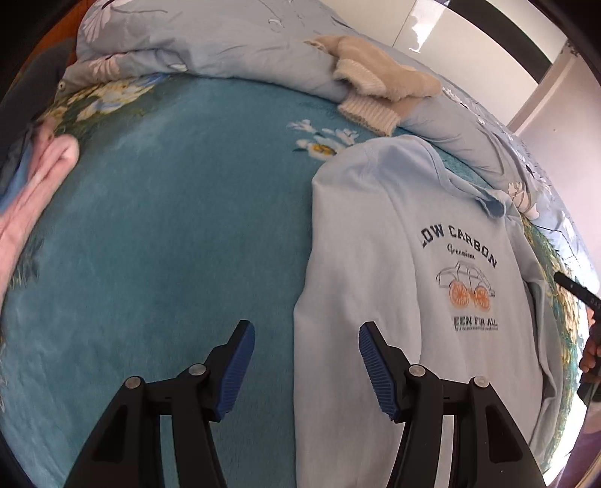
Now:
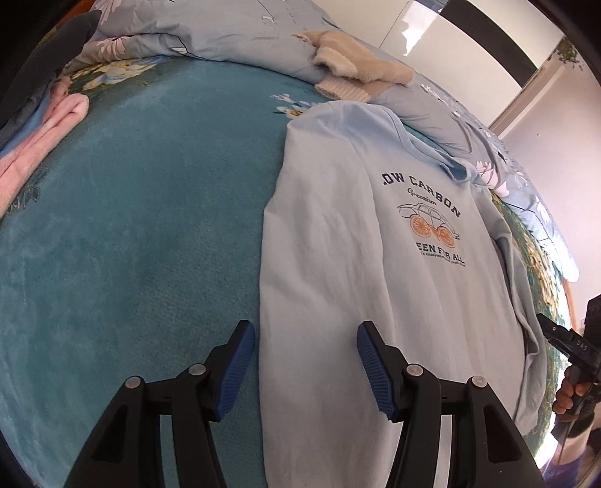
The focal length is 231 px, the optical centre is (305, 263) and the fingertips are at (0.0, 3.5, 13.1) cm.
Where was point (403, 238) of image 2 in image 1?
[443, 320]
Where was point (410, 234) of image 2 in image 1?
[449, 309]
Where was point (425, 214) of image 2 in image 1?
[464, 276]
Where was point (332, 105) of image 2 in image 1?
[366, 149]
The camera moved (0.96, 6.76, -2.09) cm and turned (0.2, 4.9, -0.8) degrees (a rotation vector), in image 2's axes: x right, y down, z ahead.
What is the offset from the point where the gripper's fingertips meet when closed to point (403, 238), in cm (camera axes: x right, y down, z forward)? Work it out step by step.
Same point in image 1: (443, 320)
Lens distortion: too large to triangulate
Depth by eye ≈ 17.5 cm
Right of the camera ≈ 8.0 cm
Down from the camera ≈ -2.0 cm
Offset = (right, down, depth) - fingertips = (8.0, -2.0, 17.5) - (0.0, 3.5, 13.1) = (8.0, -5.5, 4.4) cm
Between the fingers? no
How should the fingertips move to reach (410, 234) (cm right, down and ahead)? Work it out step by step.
Same point in image 1: (449, 309)
Lens distortion: too large to triangulate
Depth by eye ≈ 18.5 cm
Right of the camera ≈ 9.1 cm
Down from the camera ≈ -2.6 cm
Offset = (right, down, depth) - fingertips = (9.1, -2.6, 18.5) - (0.0, 3.5, 13.1) = (9.1, -6.1, 5.4) cm
Between the fingers? no
